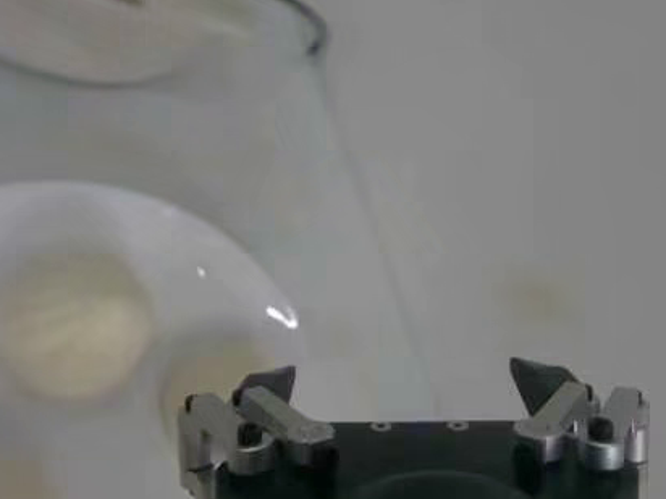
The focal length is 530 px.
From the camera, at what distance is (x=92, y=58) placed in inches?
14.24

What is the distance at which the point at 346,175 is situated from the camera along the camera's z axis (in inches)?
23.75

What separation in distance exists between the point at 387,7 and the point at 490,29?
0.128 m

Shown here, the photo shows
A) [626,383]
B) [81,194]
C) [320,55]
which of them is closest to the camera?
[81,194]

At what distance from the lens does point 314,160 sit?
56.6 centimetres

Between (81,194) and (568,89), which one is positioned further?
(568,89)

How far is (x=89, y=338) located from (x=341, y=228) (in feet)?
0.951

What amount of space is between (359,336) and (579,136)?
0.278m

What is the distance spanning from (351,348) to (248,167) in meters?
0.190

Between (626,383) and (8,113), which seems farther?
(626,383)

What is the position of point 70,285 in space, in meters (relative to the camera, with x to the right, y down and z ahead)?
(-0.150, 0.020, 0.320)

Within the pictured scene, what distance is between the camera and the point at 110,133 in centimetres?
39.3

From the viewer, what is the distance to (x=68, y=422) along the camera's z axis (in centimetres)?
29.5

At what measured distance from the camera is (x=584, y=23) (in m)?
0.466

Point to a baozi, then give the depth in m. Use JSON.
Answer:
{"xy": [73, 322], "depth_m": 0.316}

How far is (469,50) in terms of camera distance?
1.745 feet

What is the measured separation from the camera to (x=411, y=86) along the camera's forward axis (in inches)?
22.56

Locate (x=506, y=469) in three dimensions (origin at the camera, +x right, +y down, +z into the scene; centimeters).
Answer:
(4.8, 6.0, 14.2)
